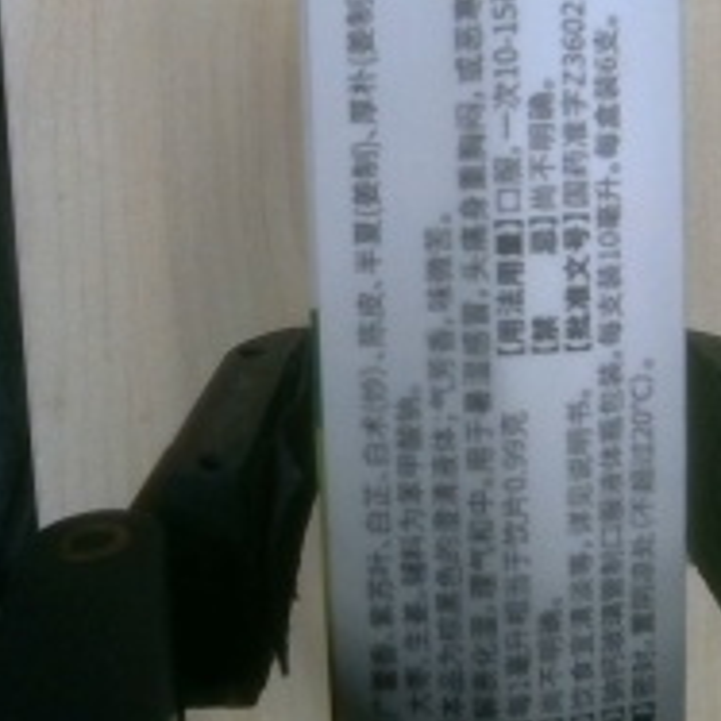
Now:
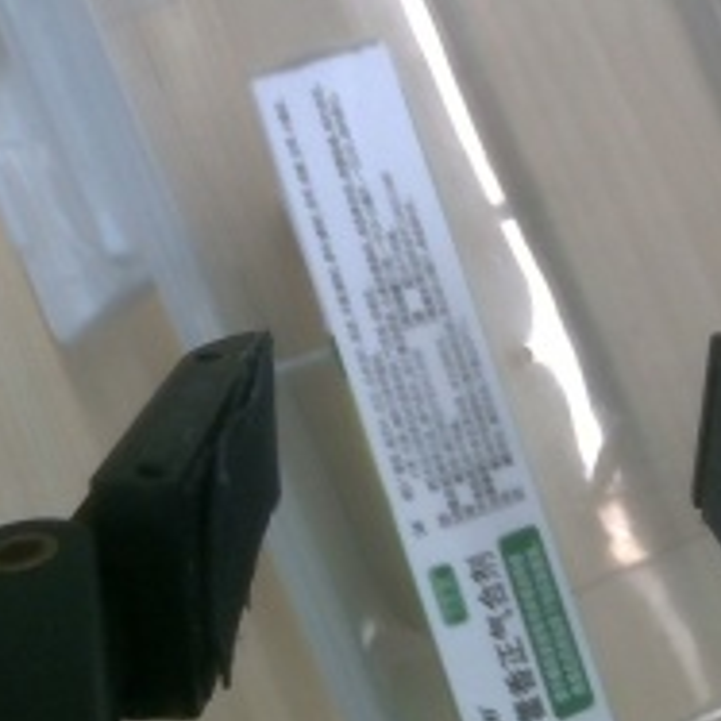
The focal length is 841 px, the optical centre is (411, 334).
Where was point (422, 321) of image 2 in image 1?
moved
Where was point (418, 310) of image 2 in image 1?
moved
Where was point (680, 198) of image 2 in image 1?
out of view
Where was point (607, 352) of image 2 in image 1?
out of view
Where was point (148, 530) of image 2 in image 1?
on the gripper
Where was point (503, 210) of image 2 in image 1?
out of view
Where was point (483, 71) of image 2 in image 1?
out of view
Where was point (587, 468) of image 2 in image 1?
out of view
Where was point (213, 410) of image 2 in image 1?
on the gripper
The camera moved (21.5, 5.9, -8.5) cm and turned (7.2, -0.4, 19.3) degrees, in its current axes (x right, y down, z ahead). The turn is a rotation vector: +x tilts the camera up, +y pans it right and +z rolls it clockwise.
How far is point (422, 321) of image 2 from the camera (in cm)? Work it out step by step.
Same point in image 1: it moved, so can't triangulate
Depth ≈ 15.6 cm
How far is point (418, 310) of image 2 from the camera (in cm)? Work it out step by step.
Same point in image 1: it moved, so can't triangulate
Depth ≈ 15.6 cm
